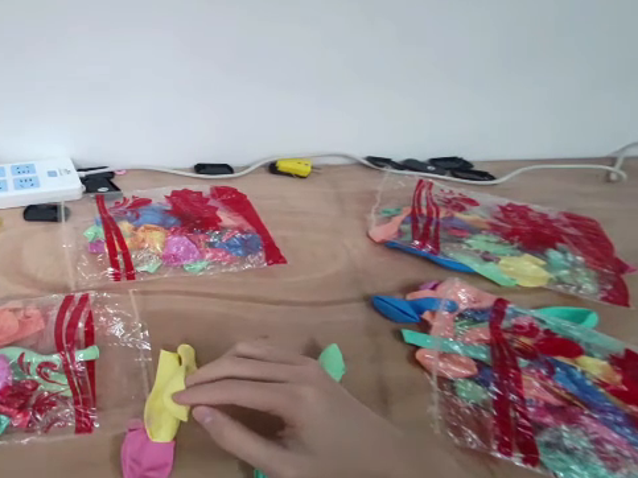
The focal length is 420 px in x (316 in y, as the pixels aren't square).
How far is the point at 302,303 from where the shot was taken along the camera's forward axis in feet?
1.63

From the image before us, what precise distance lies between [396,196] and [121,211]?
0.37m

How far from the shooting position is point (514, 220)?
25.81 inches

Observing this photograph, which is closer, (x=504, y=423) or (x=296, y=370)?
(x=296, y=370)

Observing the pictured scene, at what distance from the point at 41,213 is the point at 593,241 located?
0.62m

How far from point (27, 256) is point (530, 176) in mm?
782

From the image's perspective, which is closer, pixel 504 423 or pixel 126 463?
pixel 126 463

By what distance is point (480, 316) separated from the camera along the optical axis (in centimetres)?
51.8

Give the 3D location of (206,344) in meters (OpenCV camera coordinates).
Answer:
(-0.099, 0.135, 0.416)

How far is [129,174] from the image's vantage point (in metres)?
0.56

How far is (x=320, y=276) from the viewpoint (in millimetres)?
534

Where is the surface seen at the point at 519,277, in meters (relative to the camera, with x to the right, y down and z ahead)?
(0.188, 0.049, 0.614)

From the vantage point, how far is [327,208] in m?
0.64

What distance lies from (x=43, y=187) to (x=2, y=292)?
188 mm

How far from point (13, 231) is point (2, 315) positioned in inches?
6.46

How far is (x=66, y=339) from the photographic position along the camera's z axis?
290mm

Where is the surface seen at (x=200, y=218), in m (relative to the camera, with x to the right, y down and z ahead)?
(-0.121, -0.026, 0.478)

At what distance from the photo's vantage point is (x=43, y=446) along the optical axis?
0.29 metres

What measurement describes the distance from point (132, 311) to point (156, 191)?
0.669 feet

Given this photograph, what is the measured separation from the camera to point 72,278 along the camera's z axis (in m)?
0.39
